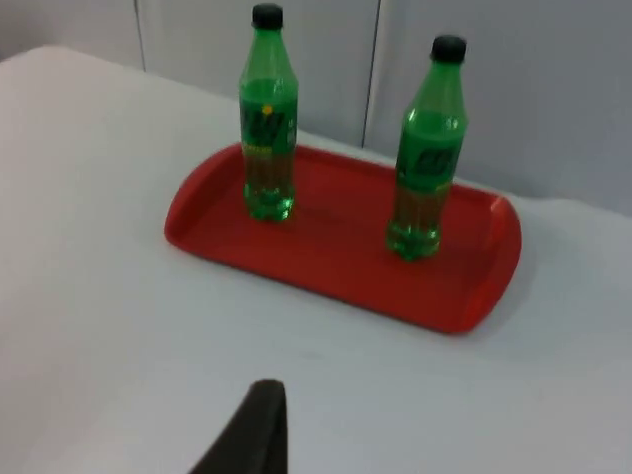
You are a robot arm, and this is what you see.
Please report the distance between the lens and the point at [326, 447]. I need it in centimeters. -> Measured from the camera, the point at [326, 447] is 48.5 cm away.
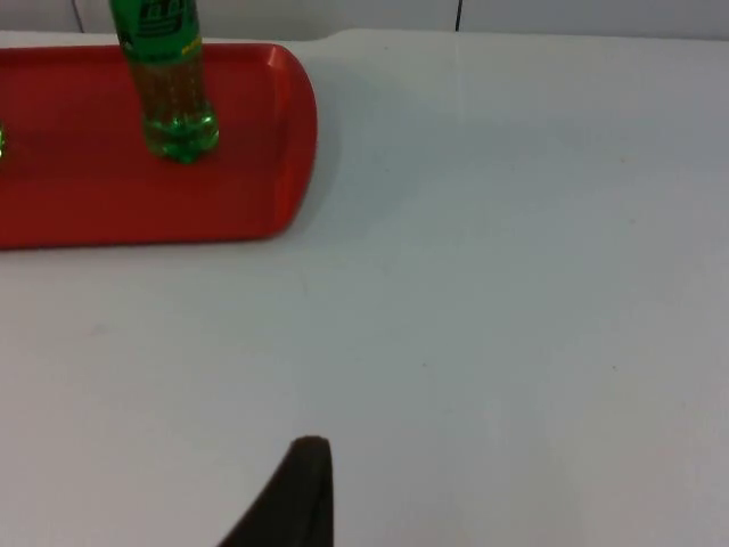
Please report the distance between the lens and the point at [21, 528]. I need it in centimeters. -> Measured from the camera, the point at [21, 528] is 38.9 cm away.
